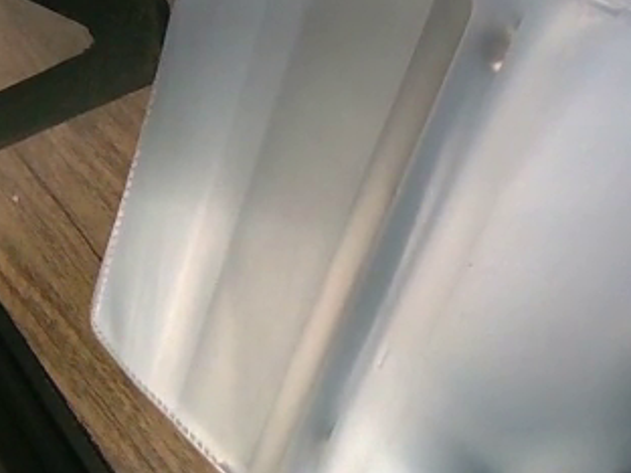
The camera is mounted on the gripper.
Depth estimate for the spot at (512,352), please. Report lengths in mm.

98 mm.

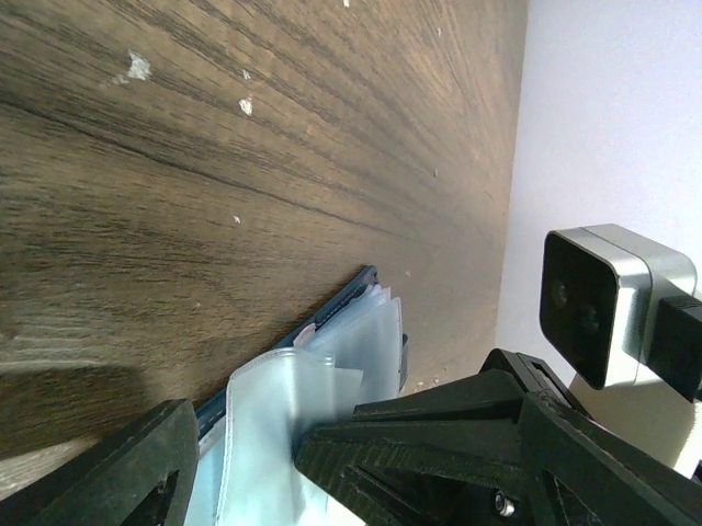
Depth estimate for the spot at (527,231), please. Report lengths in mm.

707 mm.

